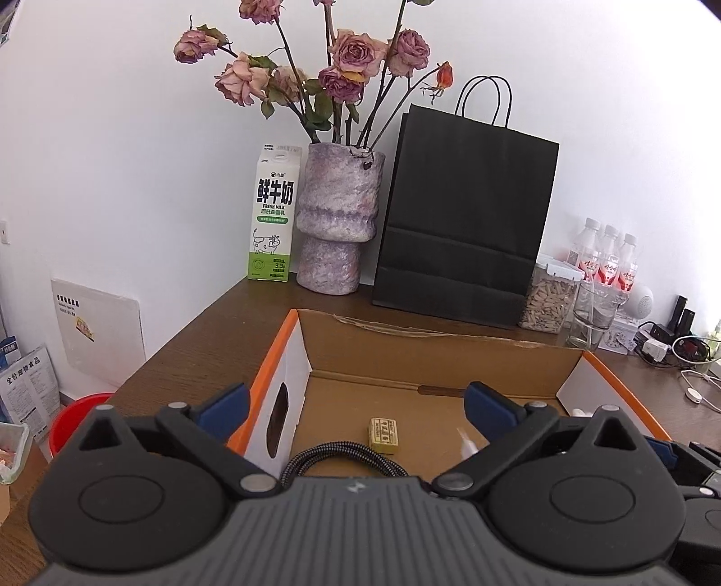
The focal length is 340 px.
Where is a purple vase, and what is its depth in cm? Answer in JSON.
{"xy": [339, 198], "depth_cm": 48.6}
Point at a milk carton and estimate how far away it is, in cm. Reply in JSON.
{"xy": [279, 163], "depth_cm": 50.5}
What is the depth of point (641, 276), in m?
0.586
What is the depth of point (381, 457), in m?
0.226
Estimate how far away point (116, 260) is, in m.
0.695
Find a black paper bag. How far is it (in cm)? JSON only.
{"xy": [472, 186], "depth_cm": 48.0}
